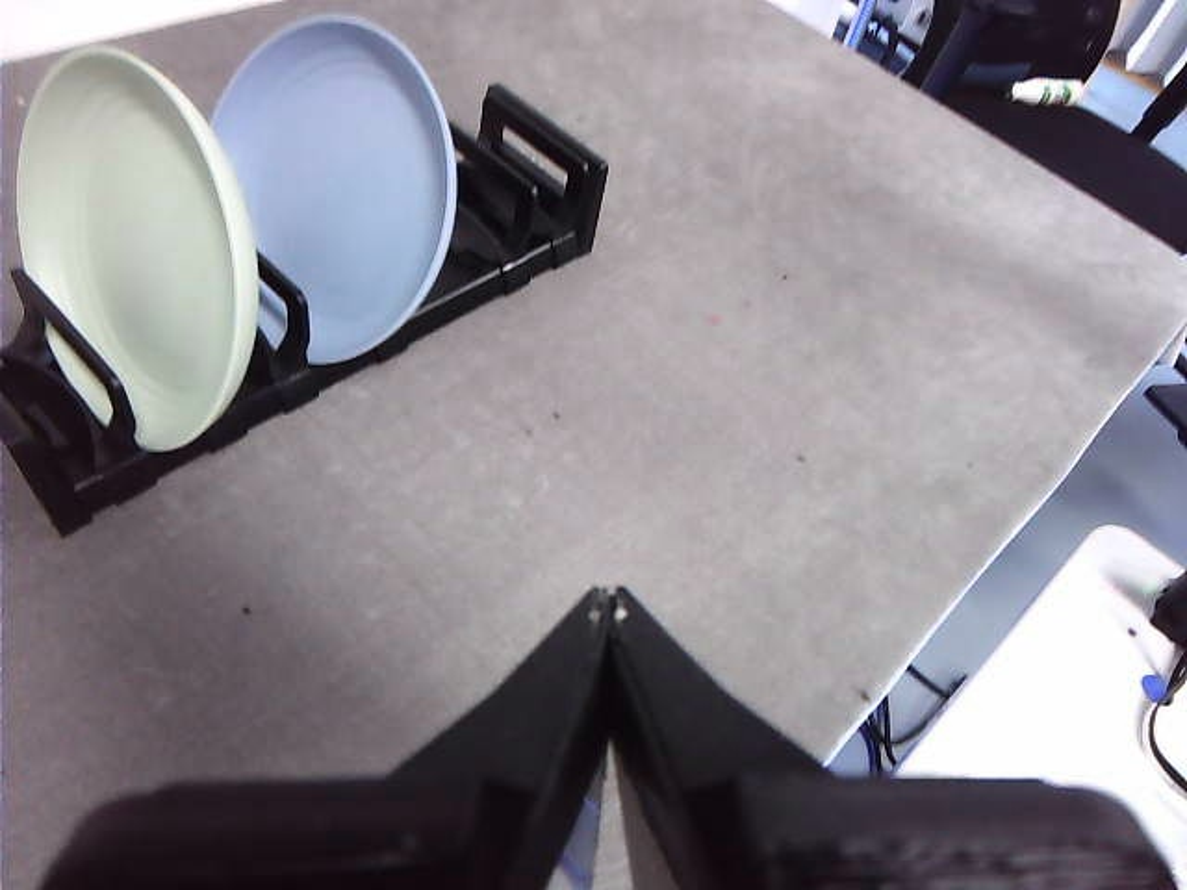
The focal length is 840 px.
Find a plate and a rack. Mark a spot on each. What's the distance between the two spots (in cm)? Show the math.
Plate: pixel (134, 227), depth: about 44.8 cm
Rack: pixel (529, 212), depth: about 57.1 cm
Gap in the image plane: about 20.2 cm
Depth gap = 57.1 - 44.8 = 12.3 cm
Distance = sqrt(gap in the image plane^2 + depth gap^2) = sqrt(20.2^2 + 12.3^2) = 23.7 cm
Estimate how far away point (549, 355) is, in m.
0.57
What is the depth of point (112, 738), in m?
0.39
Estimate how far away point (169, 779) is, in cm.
38.0
